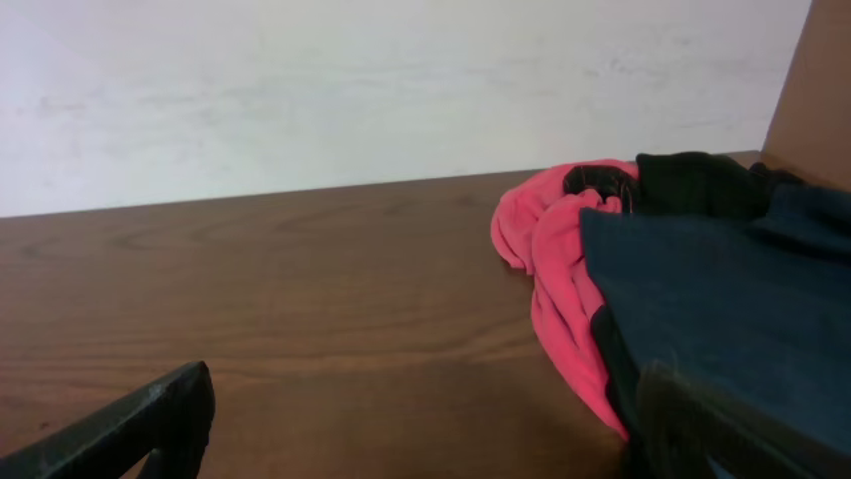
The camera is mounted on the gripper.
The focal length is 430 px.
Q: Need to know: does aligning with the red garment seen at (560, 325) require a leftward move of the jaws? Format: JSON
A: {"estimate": false}
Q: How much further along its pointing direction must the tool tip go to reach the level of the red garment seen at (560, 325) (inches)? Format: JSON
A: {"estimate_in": 8.0}
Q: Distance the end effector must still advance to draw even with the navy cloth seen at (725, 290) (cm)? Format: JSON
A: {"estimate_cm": 20.3}
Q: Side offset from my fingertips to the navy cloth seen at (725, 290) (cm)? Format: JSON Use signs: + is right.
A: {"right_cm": 22.4}
